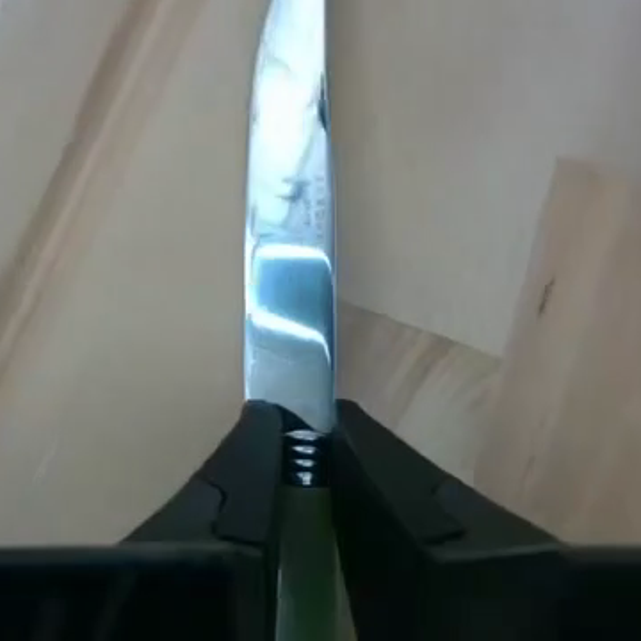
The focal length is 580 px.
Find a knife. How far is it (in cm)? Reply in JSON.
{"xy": [291, 278], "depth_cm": 9.2}
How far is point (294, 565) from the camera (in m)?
0.084
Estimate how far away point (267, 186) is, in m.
0.095
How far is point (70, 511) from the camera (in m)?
0.092
